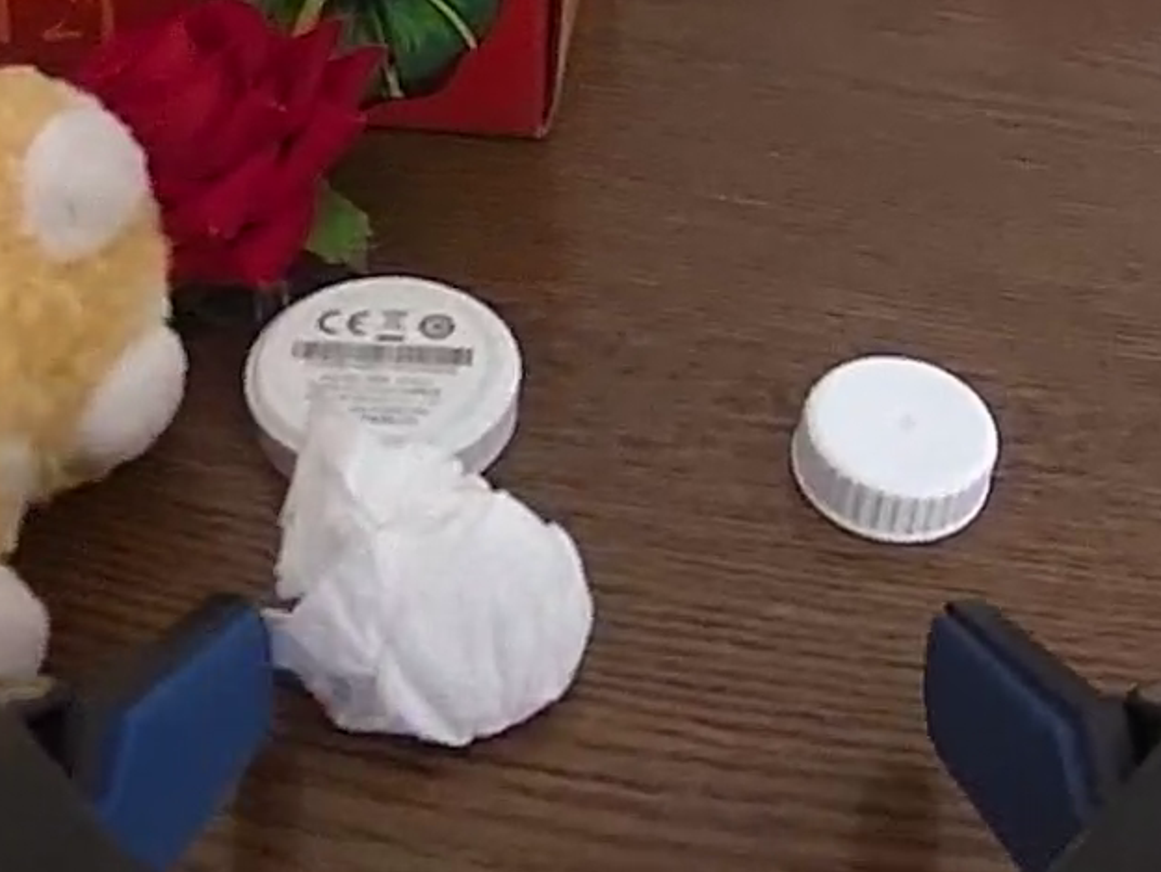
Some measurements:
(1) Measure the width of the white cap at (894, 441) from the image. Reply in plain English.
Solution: The breadth of the white cap at (894, 441) is about 0.030 metres.
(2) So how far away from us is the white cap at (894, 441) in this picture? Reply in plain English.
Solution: The white cap at (894, 441) appears at a camera distance of 0.198 metres.
